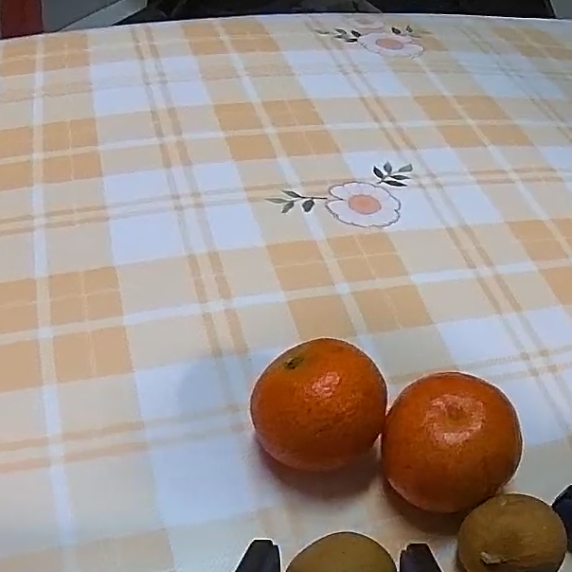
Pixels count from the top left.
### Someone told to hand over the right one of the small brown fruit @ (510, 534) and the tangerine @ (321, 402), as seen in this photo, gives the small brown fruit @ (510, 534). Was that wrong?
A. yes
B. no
B

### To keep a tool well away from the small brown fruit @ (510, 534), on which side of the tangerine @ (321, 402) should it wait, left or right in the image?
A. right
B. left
B

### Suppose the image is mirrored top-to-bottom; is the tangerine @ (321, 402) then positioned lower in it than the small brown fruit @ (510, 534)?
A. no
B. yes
B

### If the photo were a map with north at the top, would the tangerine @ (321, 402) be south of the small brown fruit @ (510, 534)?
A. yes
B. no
B

